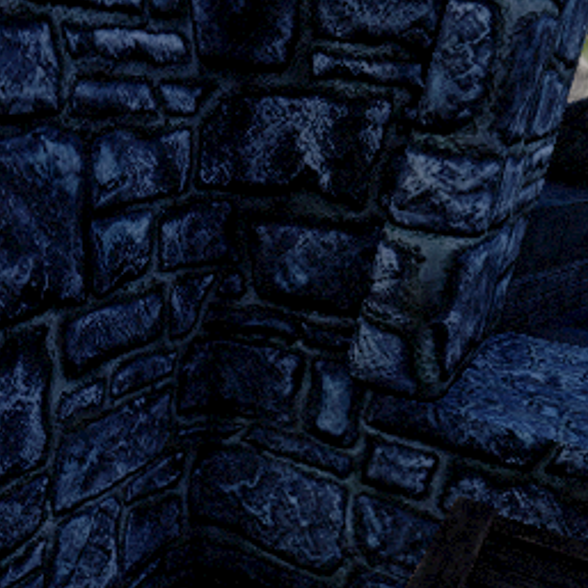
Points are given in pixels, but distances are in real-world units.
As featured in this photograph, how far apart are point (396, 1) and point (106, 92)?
1672 mm

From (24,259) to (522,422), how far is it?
3072 millimetres

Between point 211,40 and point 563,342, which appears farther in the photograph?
point 563,342

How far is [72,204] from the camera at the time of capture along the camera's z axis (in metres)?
3.57

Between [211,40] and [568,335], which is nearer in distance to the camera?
[211,40]

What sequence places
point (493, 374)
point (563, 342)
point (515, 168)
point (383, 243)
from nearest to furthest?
point (383, 243) → point (515, 168) → point (493, 374) → point (563, 342)

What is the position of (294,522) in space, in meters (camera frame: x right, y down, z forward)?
(0.01, 1.68, 5.23)

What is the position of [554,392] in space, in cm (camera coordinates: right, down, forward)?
(170, 71, 521)

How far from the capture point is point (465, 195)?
420 centimetres

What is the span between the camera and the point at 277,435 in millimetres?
5159

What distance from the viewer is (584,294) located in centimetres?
782

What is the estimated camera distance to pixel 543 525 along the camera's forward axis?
4.55 m

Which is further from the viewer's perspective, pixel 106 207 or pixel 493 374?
pixel 493 374

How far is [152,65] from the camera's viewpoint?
13.1ft

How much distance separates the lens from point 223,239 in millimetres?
4887

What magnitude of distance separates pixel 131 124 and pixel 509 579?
110 inches

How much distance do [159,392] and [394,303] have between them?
1.56 metres

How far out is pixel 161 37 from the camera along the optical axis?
13.2 ft

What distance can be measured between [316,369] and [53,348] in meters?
1.93

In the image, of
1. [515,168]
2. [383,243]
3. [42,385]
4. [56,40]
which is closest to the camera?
[56,40]

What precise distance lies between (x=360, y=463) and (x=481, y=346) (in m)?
1.45

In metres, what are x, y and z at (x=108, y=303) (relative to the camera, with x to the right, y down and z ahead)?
(-1.02, 0.06, 3.99)

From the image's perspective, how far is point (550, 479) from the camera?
4.49m
